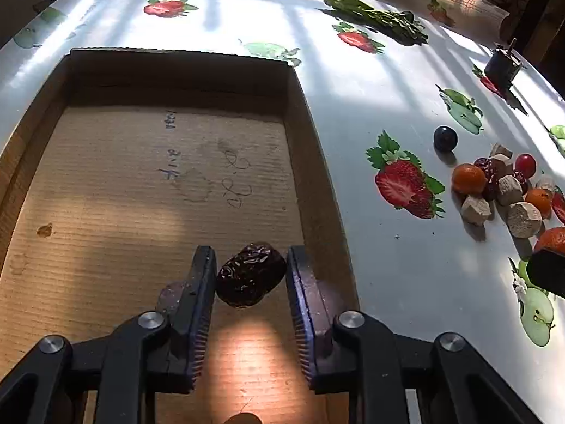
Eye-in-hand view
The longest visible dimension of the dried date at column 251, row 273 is 1.1 inches.
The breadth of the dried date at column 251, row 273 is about 0.8 inches.
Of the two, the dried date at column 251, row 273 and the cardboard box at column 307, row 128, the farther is the cardboard box.
